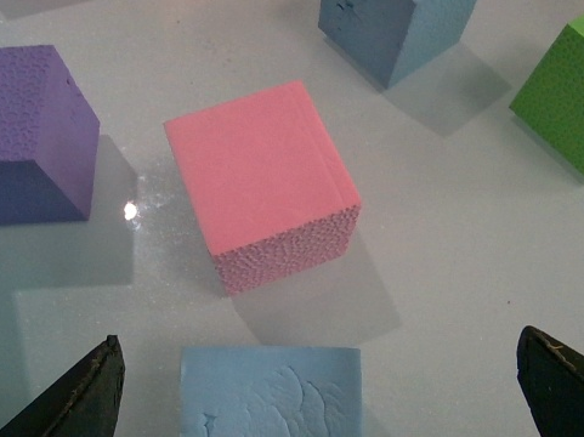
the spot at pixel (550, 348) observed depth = 9.2 cm
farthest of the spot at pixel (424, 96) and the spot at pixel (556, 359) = The spot at pixel (424, 96)
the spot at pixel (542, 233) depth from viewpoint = 24.3 cm
